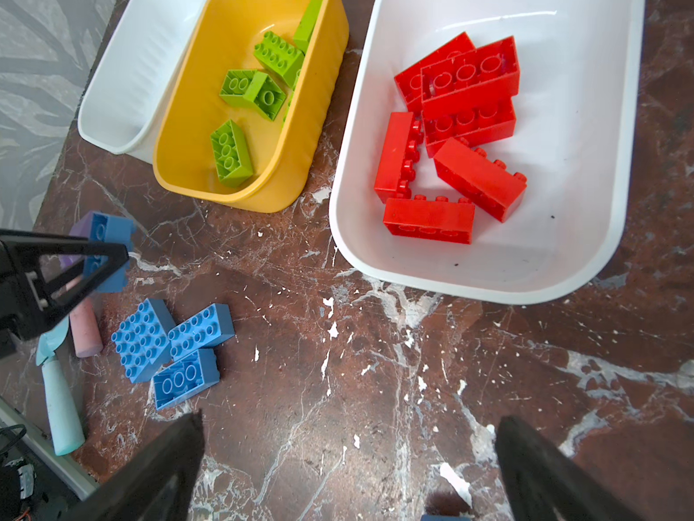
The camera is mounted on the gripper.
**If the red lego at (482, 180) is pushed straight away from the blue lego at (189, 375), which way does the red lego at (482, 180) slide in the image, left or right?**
right

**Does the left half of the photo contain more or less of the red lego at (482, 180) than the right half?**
less

